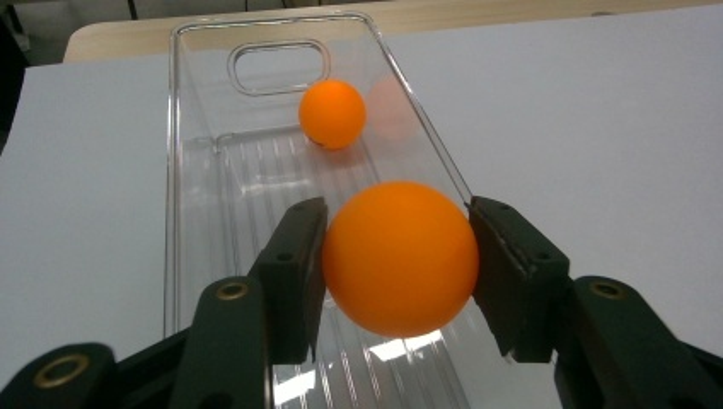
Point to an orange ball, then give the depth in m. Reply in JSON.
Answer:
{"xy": [398, 258], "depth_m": 0.075}

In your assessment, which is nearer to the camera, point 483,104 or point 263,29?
point 263,29

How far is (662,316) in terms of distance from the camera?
0.186m

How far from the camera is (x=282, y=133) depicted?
241mm

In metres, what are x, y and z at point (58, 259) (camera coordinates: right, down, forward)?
(-0.153, 0.028, 0.185)

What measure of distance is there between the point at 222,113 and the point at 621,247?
0.257 metres

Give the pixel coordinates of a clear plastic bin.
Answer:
[195, 171]

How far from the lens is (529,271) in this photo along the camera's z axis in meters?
0.068

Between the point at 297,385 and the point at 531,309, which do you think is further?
the point at 297,385

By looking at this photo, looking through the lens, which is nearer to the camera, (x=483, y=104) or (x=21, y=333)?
(x=21, y=333)

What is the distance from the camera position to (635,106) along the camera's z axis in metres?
0.288

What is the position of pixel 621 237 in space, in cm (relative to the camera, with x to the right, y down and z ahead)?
(15.1, 1.9, 21.3)

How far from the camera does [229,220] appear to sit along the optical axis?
0.660 feet

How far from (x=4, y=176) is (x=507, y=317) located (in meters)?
0.275

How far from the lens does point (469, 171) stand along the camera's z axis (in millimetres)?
235

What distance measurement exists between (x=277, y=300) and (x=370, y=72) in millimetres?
166

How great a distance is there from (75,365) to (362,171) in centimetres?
18.3

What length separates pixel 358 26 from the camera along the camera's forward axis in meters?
0.199

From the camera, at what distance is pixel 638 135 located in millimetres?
268
